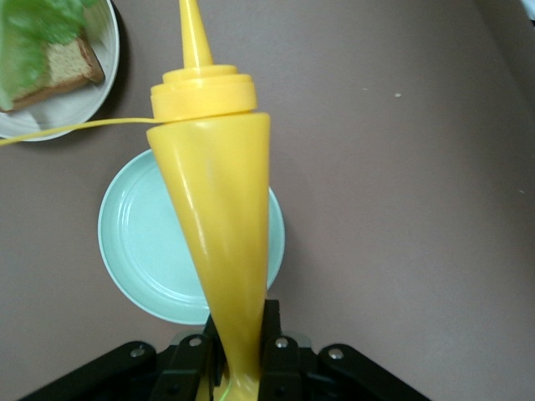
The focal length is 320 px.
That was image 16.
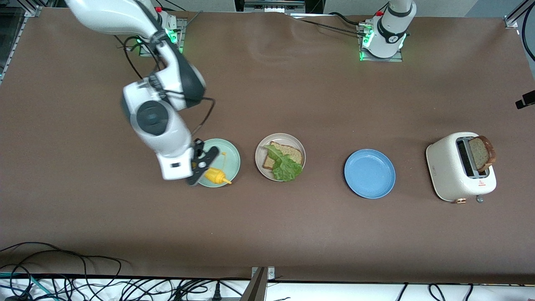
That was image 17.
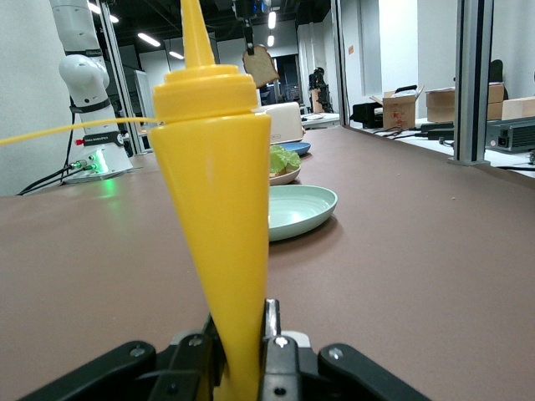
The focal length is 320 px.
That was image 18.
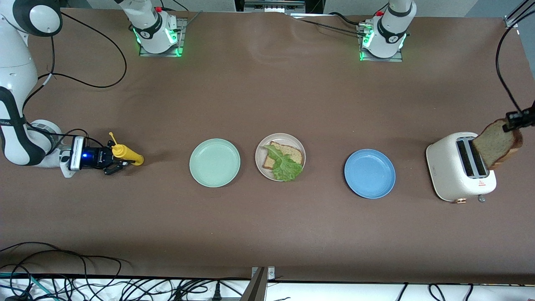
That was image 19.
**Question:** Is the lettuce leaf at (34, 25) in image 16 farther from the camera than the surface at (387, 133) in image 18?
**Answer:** No.

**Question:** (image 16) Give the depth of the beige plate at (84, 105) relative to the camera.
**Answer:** 34.9 cm.

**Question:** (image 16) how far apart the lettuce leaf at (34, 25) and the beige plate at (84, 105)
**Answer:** 8.0 cm.

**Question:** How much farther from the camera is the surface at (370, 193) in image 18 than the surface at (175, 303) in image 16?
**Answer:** 16.5 cm.

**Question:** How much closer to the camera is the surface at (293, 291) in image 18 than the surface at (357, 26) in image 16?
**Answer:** 5.6 cm.

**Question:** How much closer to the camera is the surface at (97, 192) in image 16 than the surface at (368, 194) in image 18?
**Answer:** 15.9 cm.

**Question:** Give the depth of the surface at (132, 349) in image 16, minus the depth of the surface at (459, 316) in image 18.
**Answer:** -11.2 cm.

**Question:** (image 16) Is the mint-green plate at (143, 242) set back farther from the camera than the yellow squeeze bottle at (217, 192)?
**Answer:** Yes.

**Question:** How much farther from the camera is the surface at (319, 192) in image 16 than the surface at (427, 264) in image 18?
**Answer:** 6.6 cm.

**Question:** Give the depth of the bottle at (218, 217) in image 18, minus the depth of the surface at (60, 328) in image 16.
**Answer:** -28.4 cm.

